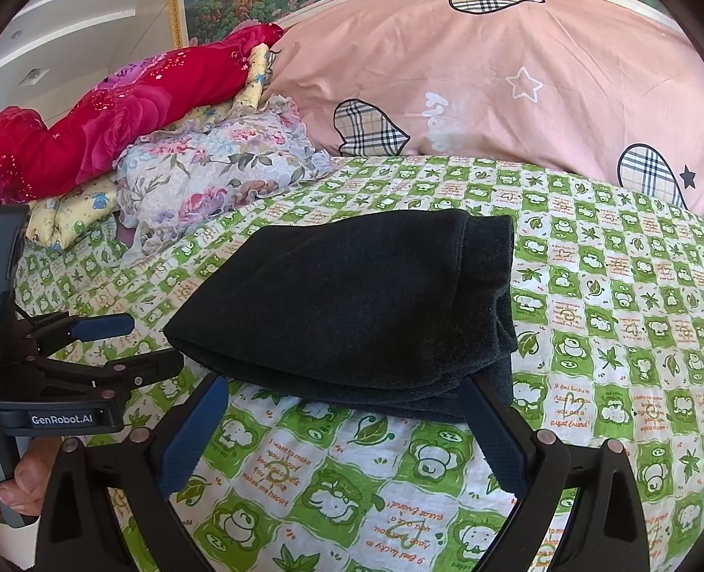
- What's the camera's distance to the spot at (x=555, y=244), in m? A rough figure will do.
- 0.26 meters
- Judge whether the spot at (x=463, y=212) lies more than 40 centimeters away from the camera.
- No
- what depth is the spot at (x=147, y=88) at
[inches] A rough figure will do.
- 13 inches
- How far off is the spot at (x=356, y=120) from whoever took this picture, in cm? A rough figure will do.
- 50 centimeters
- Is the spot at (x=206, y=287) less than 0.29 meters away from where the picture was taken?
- Yes
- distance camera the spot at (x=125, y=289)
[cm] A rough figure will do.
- 32 centimeters
